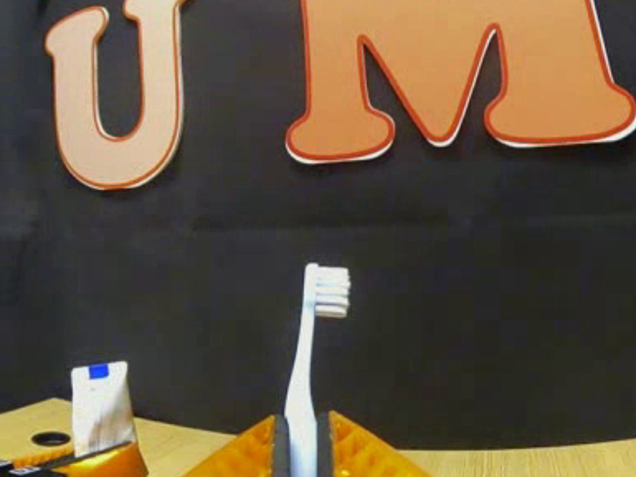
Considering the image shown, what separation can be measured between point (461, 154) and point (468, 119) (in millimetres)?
37

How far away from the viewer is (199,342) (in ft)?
2.087

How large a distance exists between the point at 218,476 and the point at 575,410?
485 mm

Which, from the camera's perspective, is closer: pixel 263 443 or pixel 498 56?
pixel 263 443

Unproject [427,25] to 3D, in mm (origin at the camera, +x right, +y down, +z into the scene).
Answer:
(107, -228, 461)

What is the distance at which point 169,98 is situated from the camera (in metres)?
0.605

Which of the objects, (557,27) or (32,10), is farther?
(32,10)

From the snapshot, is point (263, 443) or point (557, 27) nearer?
point (263, 443)

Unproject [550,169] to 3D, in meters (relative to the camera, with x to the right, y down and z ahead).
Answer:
(0.213, -0.067, 0.446)

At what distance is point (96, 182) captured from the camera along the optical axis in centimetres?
67.5

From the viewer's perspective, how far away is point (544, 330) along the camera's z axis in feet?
1.562

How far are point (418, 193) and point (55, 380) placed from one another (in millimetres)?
610

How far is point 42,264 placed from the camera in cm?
73.5

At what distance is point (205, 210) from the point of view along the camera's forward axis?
1.988 feet

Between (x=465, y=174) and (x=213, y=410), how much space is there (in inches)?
17.61

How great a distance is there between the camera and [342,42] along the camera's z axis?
49.8 cm

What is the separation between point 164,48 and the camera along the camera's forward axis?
596mm

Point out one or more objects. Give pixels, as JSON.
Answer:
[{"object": "toothpaste tube", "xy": [99, 403]}, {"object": "white toothbrush", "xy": [303, 403]}]
